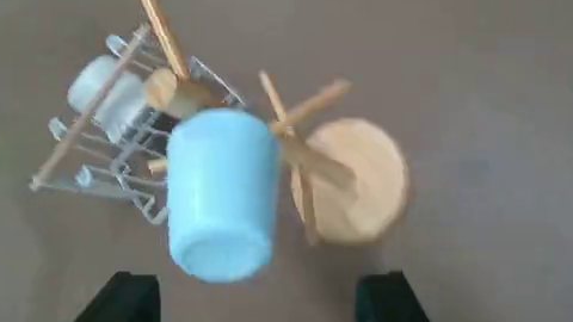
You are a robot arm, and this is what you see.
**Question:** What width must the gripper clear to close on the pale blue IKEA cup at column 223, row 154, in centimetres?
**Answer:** about 6.4 centimetres

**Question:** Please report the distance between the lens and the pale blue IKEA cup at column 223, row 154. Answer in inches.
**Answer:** about 10.6 inches

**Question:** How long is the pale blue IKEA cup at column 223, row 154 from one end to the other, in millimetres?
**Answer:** about 104 millimetres

